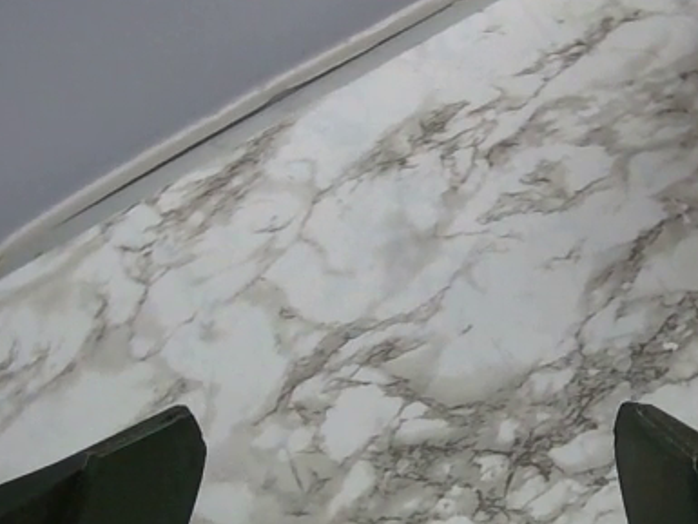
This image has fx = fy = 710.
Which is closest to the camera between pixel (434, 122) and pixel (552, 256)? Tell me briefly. Pixel (552, 256), by the look of it.
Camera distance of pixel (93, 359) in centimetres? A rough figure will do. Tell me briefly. It's about 55 cm away.
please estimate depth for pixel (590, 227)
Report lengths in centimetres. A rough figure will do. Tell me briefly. Somewhere near 46 cm.
